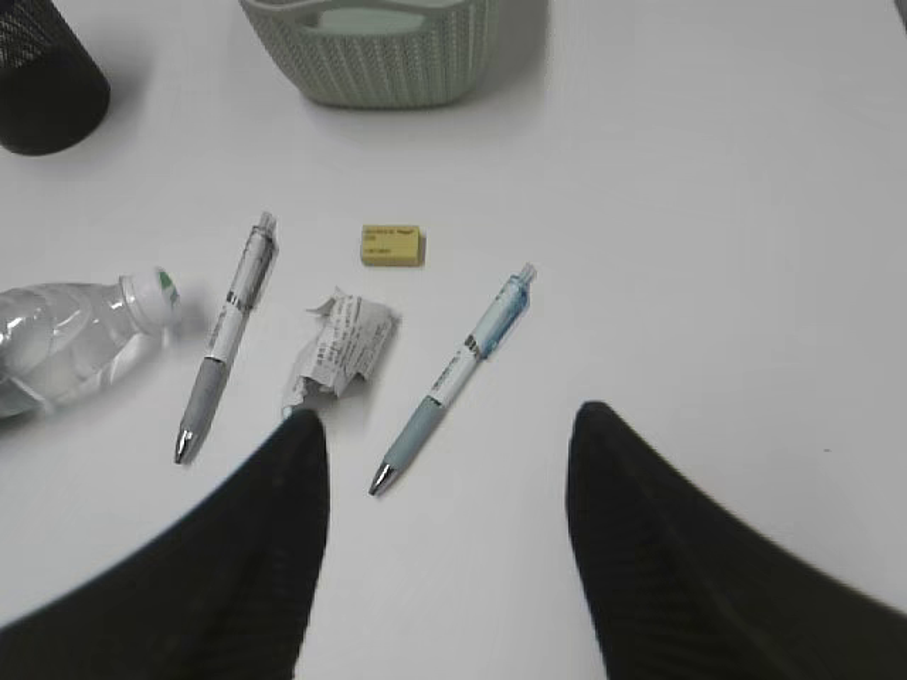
(1) If the image is cropped to the columns between its left edge and the blue-clip pen at pixel x=512, y=301's center, is the grey pen at pixel x=260, y=254's center inside the crop?
Solution: yes
(2) A crop window is centered on the blue-clip pen at pixel x=512, y=301. To re-center it on the grey pen at pixel x=260, y=254, which way should it slide, right or left?
Solution: left
